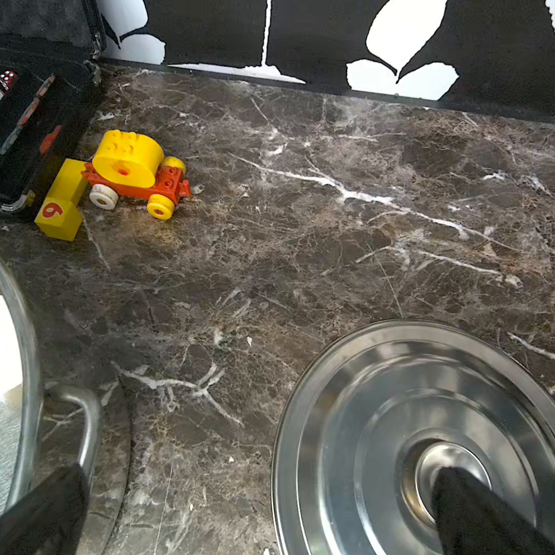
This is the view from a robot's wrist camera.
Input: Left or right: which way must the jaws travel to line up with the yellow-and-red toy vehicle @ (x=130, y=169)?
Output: left
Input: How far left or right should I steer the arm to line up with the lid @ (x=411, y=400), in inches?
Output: right by 5.2 inches
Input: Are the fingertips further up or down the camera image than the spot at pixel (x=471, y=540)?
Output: up
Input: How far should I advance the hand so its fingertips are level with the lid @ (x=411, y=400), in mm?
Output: about 168 millimeters
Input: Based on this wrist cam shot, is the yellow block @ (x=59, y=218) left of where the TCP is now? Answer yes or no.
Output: yes
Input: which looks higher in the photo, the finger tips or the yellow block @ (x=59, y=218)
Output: the yellow block @ (x=59, y=218)
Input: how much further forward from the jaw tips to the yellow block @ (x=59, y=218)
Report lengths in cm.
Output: about 28.1 centimeters
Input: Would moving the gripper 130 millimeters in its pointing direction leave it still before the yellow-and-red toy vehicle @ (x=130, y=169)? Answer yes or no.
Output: yes
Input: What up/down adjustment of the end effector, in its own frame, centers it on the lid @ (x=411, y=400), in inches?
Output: down by 5.4 inches
